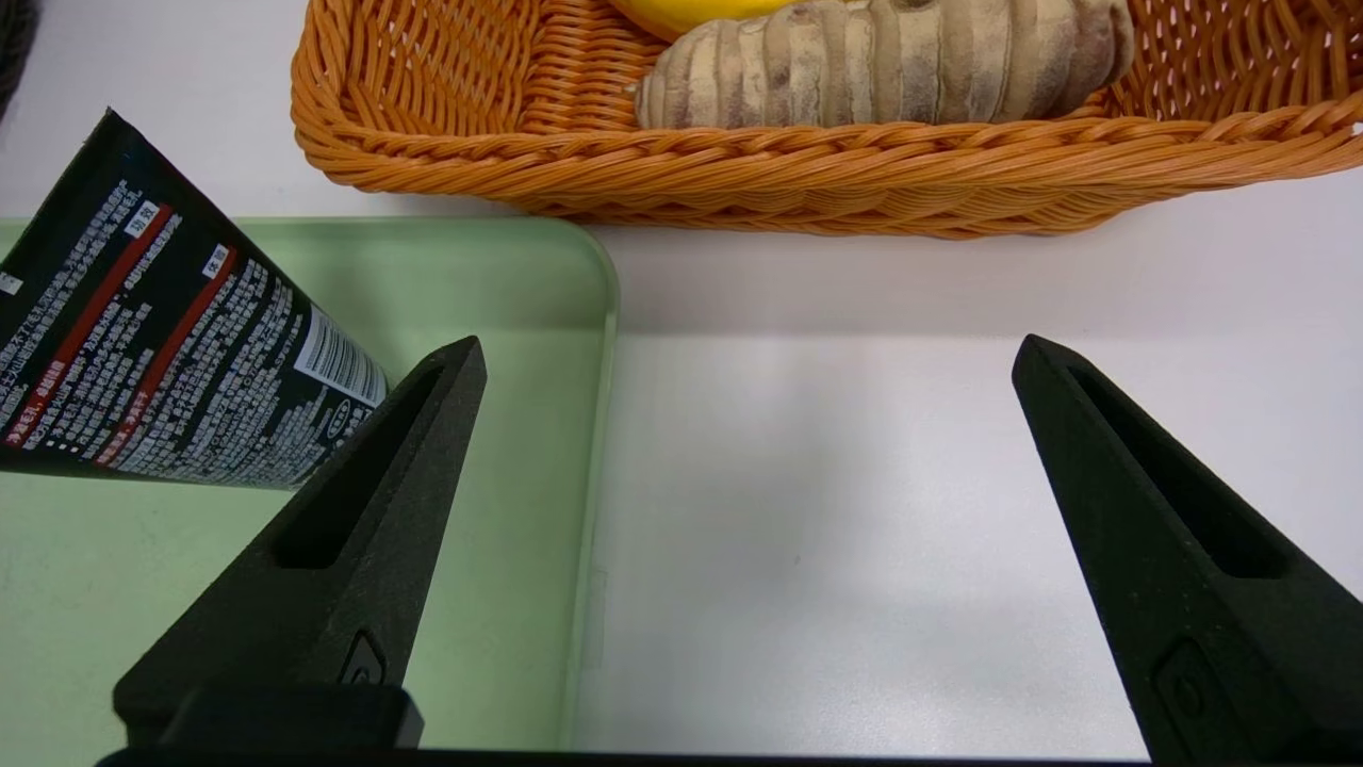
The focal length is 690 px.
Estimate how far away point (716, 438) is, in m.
0.246
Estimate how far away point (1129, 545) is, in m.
0.084
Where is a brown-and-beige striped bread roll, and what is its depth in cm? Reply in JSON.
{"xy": [835, 62], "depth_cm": 19.6}
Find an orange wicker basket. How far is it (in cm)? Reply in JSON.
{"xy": [461, 94], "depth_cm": 25.3}
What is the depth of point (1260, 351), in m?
0.235
